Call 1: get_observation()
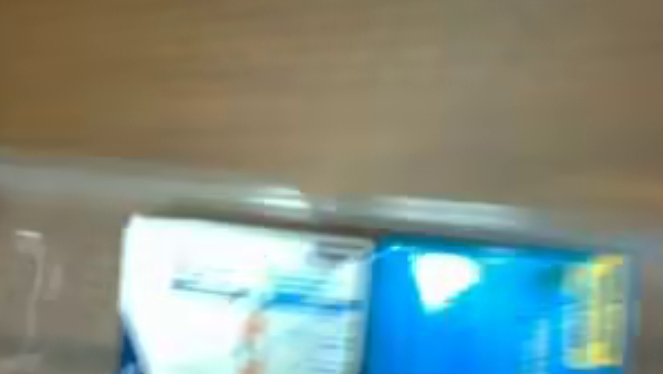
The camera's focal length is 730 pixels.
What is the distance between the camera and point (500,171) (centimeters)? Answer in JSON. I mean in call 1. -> {"value_cm": 27.2}
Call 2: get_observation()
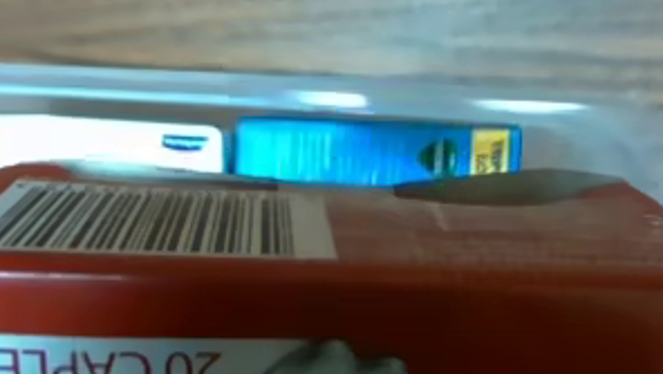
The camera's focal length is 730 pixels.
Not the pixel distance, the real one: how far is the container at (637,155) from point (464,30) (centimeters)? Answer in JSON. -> {"value_cm": 6.7}
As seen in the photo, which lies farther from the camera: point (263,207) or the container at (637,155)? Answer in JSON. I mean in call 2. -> {"value": "container at (637,155)"}
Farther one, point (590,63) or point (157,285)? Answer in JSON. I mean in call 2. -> {"value": "point (590,63)"}
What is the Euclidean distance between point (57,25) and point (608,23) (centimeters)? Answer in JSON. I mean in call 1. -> {"value_cm": 21.0}
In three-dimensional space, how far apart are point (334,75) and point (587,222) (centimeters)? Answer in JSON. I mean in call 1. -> {"value_cm": 10.8}
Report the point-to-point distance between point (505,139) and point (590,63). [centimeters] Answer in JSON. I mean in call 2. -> {"value_cm": 4.9}
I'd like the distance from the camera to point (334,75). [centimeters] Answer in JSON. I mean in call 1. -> {"value_cm": 27.6}
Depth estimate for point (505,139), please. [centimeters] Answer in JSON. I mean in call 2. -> {"value_cm": 20.5}
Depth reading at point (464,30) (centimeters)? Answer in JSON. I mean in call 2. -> {"value_cm": 23.6}
